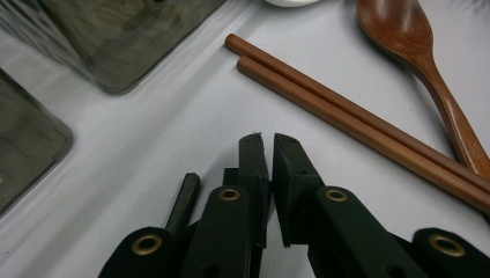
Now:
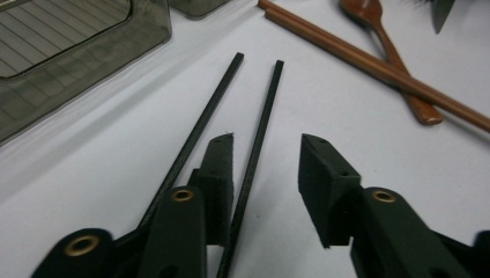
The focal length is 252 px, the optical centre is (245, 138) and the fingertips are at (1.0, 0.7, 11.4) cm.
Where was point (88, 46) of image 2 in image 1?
out of view
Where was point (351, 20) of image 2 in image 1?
[381, 54]
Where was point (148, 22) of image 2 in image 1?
out of view
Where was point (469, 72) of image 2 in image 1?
out of view
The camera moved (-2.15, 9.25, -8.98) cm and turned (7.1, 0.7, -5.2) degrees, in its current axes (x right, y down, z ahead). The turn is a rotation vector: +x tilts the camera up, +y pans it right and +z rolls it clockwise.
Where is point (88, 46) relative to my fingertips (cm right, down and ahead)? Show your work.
Match in image 1: out of view, so can't triangulate
Depth by eye ≈ 14.9 cm
Right of the camera = (x − centre x) × depth ÷ focal length = (88 − 245) × 14.9 ÷ 252 = -9.3 cm
Down from the camera = (y − centre y) × depth ÷ focal length = (46 − 138) × 14.9 ÷ 252 = -5.4 cm
From the fingertips = (right, down, depth) − fingertips = (-9.3, -5.4, 14.9) − (1.0, 0.7, 11.4) = (-10.3, -6.1, 3.5) cm
Between the fingers? no
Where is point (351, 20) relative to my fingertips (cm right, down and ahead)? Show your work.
Match in image 1: (381, 54)
Lens distortion: small
Without the rotation = (381, 54) rotated by (-7.1, -0.7, 5.2) degrees = (379, 100)
Parallax in y = 100 − 20 = 80 px
Pixels from centre = 100 − 138 = -38 px
Depth = (focal length × move down − pixels from centre × move ahead) ÷ parallax = (252 × 9.25 − (-38) × (-8.98)) ÷ 80 = (2331 − 341.24) ÷ 80 = 1989.76 ÷ 80 = 24.9 cm
Right of the camera ≈ 10.7 cm
Down from the camera ≈ -11.8 cm
From the fingertips = (right, down, depth) − fingertips = (10.7, -11.8, 24.9) − (1.0, 0.7, 11.4) = (9.7, -12.5, 13.5) cm
Between the fingers? no
